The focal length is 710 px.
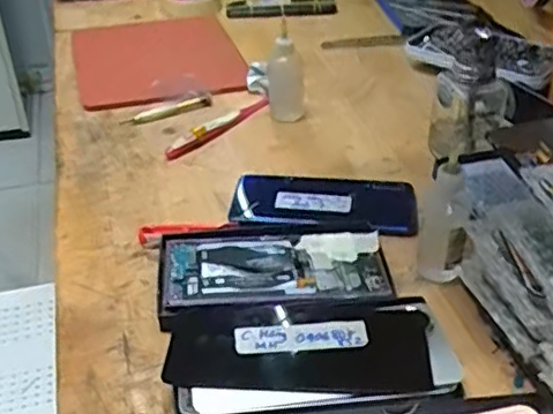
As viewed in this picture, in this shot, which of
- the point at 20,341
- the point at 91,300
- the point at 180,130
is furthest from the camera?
the point at 20,341

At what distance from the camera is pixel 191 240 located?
1.782 feet

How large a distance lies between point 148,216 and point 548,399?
351mm

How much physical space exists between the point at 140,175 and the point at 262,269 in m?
0.19

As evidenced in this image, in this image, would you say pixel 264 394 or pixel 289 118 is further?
pixel 289 118

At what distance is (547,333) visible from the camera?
0.40 m

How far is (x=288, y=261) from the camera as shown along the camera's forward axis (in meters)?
0.52

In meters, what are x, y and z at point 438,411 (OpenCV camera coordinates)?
(0.095, 0.121, 0.410)

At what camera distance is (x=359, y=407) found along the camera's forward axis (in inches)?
16.24

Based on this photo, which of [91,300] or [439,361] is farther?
[91,300]

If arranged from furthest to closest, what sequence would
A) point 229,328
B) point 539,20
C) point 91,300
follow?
point 539,20 → point 91,300 → point 229,328

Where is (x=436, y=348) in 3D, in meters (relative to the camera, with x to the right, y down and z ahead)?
(0.102, 0.091, 0.445)

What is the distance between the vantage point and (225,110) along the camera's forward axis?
73.7 centimetres

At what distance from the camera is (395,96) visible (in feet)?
2.54

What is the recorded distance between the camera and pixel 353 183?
620mm

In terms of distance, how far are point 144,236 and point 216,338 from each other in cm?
14.8

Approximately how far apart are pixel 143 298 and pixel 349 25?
23.61 inches

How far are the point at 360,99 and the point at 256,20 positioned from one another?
0.25 metres

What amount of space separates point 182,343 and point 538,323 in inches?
8.68

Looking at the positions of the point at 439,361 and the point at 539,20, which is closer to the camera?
the point at 439,361

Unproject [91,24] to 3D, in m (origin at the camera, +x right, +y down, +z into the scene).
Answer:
(-0.245, -0.241, 0.957)

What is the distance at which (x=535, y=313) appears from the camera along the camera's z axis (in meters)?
0.41

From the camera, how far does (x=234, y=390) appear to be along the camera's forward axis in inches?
16.50
